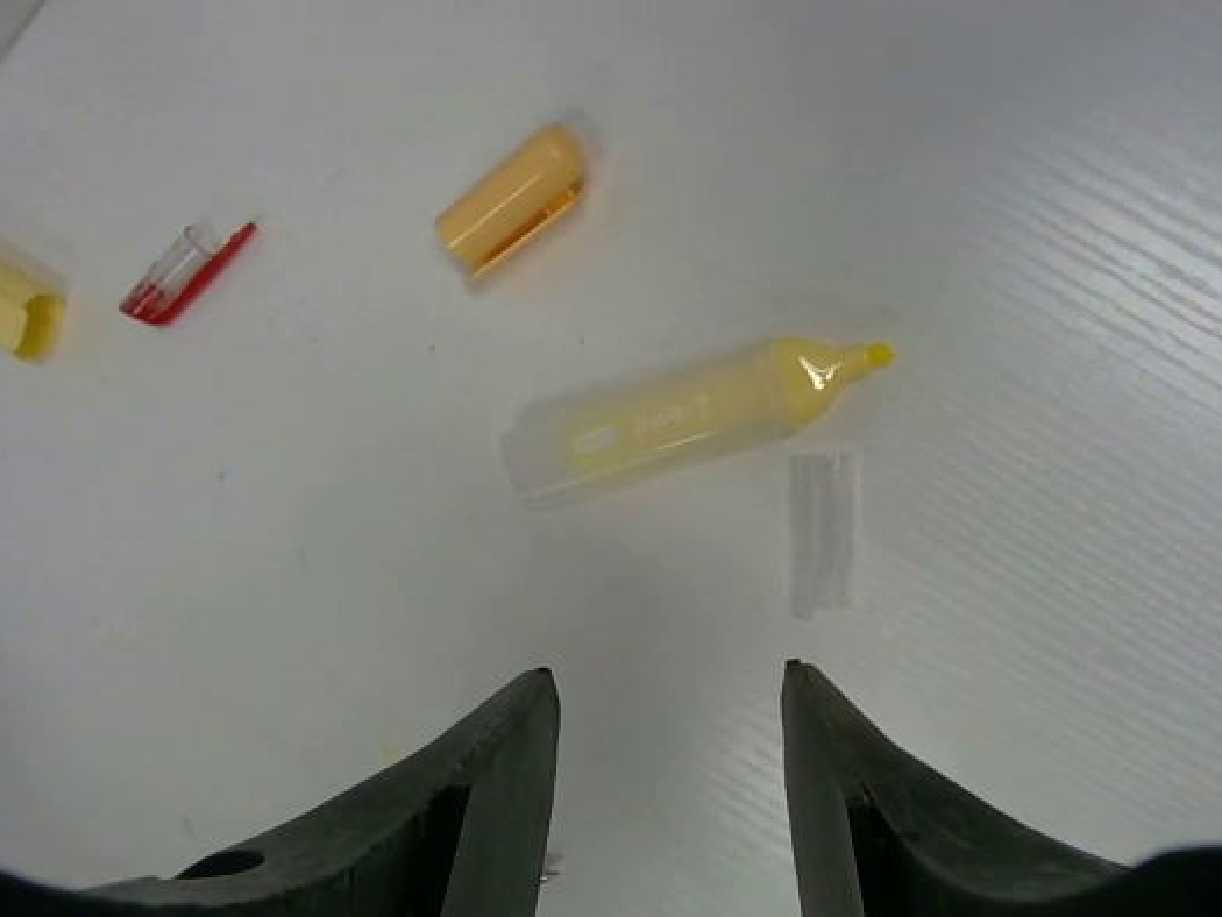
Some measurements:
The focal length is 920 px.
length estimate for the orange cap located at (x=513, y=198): 42 mm
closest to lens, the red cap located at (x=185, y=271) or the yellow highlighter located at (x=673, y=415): the yellow highlighter
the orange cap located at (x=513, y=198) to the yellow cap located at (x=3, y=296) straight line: 168 mm
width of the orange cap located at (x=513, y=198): 18 mm
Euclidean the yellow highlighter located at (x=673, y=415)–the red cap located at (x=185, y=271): 159 mm
